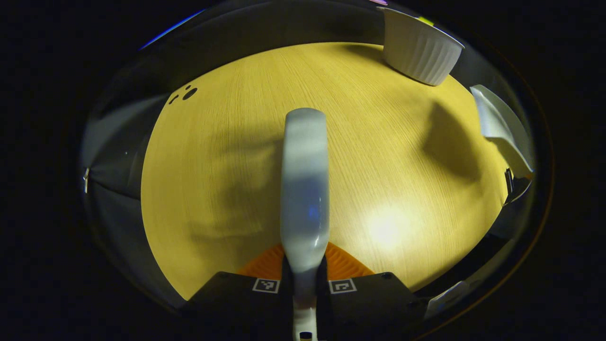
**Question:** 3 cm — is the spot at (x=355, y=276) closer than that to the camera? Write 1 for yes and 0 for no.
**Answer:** 0

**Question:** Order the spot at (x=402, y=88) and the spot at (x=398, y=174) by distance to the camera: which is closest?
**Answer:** the spot at (x=398, y=174)

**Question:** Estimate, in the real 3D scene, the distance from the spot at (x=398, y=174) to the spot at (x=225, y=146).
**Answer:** 24.2 cm

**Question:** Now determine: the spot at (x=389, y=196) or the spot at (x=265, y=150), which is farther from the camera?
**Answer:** the spot at (x=265, y=150)

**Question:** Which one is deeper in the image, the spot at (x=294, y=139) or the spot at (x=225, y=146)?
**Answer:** the spot at (x=225, y=146)

